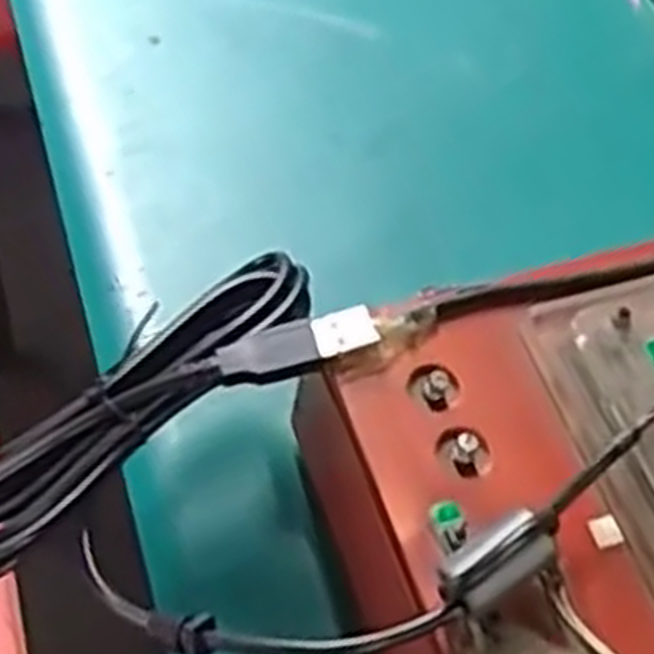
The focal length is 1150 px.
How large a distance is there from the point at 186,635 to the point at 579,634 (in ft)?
0.344

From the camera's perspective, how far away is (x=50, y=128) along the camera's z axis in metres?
0.486

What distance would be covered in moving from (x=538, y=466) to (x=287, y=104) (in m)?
0.238

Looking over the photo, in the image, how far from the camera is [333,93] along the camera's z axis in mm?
522

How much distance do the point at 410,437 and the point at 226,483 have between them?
0.096 m

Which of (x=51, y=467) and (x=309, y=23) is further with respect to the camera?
(x=309, y=23)

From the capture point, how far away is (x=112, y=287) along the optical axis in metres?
0.453

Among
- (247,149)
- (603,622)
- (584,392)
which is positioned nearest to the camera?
(603,622)

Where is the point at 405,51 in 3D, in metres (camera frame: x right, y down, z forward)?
(0.037, -0.130, 0.536)

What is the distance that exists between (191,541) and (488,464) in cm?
12.0

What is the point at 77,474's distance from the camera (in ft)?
1.119

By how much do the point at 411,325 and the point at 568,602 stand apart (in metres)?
0.092

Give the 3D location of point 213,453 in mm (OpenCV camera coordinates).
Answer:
(-41, 46, 421)

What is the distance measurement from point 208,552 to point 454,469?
0.356 ft

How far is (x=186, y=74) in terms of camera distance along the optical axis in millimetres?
518

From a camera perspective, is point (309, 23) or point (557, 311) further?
point (309, 23)

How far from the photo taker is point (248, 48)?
533 mm

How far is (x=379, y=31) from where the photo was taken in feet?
1.791

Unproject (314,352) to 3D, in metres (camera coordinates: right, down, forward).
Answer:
(-0.004, 0.008, 0.349)

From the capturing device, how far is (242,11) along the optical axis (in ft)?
1.789

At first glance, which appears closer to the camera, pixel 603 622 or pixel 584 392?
pixel 603 622

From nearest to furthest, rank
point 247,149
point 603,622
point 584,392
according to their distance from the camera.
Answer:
point 603,622 → point 584,392 → point 247,149

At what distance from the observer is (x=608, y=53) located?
54.1cm
